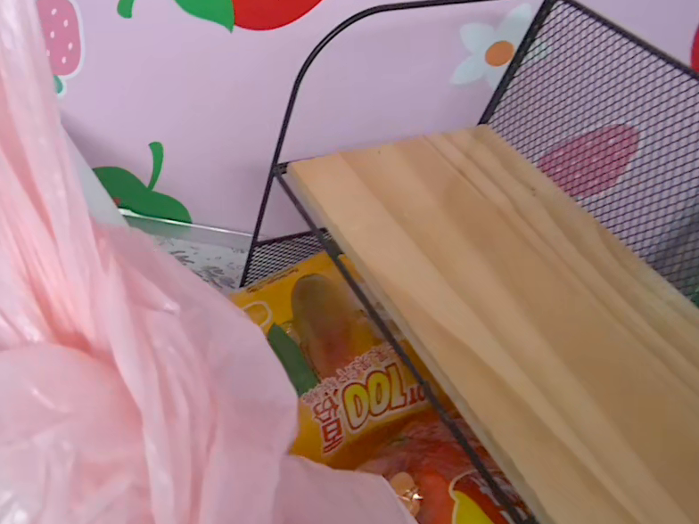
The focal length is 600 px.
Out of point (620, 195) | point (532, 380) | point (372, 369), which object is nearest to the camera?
point (532, 380)

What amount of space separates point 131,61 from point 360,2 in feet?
0.59

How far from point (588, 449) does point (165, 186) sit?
1.273 feet

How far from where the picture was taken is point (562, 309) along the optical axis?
34.8 centimetres

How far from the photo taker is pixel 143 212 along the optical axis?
56.0cm

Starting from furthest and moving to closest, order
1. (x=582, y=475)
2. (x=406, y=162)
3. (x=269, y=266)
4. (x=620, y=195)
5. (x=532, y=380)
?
(x=620, y=195) > (x=269, y=266) > (x=406, y=162) > (x=532, y=380) > (x=582, y=475)

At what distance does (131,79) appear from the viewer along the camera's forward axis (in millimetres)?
473

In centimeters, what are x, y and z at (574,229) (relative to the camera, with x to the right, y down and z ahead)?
(11.4, -1.7, 39.5)

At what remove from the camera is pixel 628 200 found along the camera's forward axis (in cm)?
59.1

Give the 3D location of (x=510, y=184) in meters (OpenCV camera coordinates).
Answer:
(0.086, -0.044, 0.412)

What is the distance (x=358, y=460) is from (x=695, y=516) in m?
0.14

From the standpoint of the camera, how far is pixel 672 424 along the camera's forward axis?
0.32 metres

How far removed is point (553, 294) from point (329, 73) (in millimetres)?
234

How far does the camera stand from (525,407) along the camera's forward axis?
0.984ft

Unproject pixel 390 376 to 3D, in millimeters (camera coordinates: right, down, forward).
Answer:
(18, 62, 373)

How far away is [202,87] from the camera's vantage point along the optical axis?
1.594ft

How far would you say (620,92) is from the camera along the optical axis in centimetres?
52.4

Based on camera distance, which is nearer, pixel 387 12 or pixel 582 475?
pixel 582 475

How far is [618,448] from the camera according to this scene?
11.81 inches

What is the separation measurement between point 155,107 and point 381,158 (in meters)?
0.21

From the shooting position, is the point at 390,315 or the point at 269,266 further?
the point at 269,266

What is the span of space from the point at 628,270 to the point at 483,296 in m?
0.09
